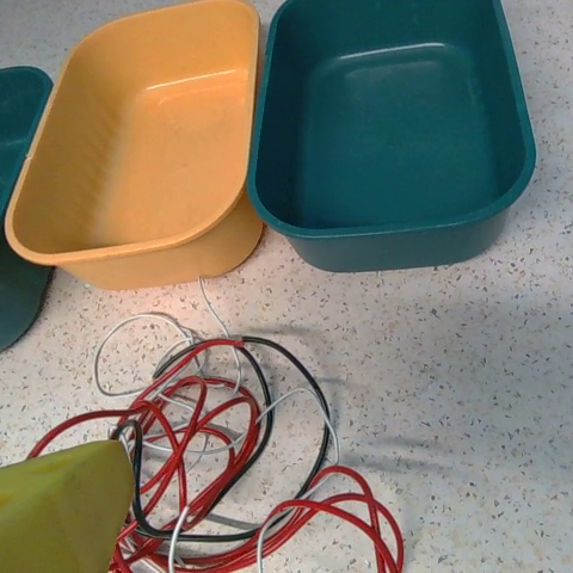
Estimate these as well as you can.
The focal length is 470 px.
**Question:** In standard image coordinates, is the x value of the yellow bin at 129,199 greater than half the image width?
A: no B: yes
**Answer:** A

**Question:** To centre the yellow bin at 129,199 by extending the frame, which side should I extend, left or right?
A: left B: right
**Answer:** A

**Question:** Which side of the teal tray at 392,155 do I nudge, right or left, so it ends up farther from the middle of the image?
A: right B: left
**Answer:** B

